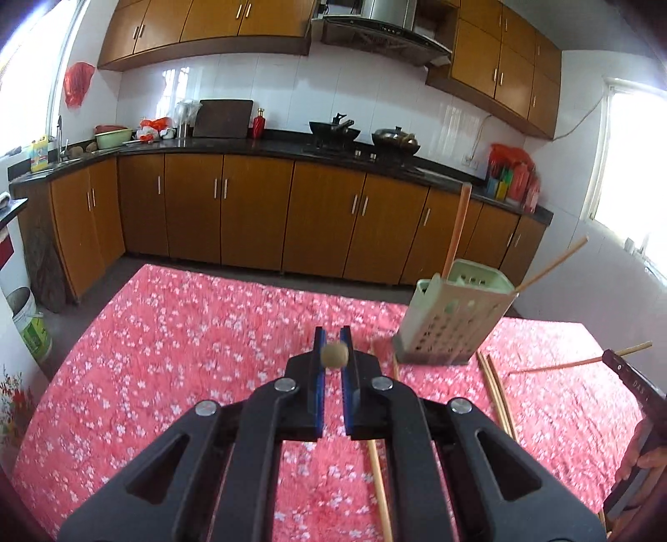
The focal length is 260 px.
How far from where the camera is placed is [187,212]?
50.62 inches

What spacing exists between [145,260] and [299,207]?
1.11 metres

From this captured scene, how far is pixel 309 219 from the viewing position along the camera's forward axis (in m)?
1.39

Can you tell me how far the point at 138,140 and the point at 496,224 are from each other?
2.64 m

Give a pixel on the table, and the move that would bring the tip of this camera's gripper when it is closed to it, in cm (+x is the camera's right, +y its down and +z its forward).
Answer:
[166,333], offset (-22.5, 4.9, 15.7)

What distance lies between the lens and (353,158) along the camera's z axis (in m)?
1.32

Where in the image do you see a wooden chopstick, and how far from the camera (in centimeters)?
(333, 355), 9.1 centimeters

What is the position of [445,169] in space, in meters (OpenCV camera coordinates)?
(0.918, -0.830, 1.817)

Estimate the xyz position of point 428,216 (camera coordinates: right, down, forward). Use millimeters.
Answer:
(569, -334, 1426)

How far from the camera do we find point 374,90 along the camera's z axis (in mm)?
1491

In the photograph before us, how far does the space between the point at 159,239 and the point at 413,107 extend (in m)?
2.00

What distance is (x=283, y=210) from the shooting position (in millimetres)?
1347

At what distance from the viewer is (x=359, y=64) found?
4.529 ft

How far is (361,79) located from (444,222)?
1180 millimetres

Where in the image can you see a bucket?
[29,329]

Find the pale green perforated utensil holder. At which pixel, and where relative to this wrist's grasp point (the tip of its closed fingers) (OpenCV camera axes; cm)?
(454, 316), offset (15.2, 2.1, 16.1)

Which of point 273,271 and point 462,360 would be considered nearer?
point 462,360

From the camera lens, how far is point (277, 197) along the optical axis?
51.38 inches

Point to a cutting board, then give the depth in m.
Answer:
(222, 119), 1.448 m

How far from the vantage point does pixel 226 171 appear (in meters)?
1.20

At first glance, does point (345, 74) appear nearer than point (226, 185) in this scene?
No

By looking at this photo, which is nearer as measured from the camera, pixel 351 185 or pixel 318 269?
pixel 351 185
